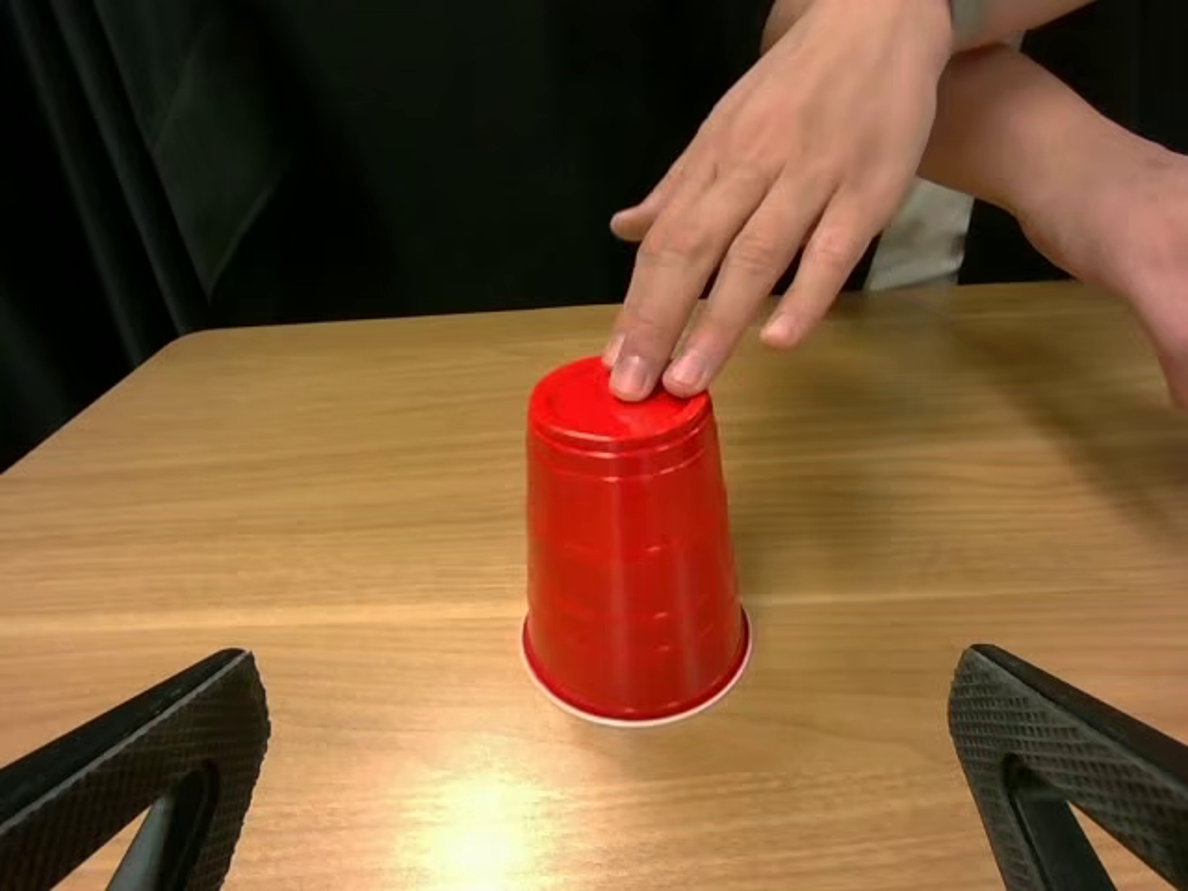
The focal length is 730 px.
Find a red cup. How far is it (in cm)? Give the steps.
Pixel: (637, 635)
Edges: (529, 541), (730, 541)
Apparent size = 730 - 529 = 201 px
Actual size ≈ 7.0 cm
Depth = focal length × actual size / apparent size = 730 × 7.0 / 201 = 25.4 cm
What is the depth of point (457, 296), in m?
0.688
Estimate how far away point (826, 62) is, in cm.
24.1
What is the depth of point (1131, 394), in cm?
43.4
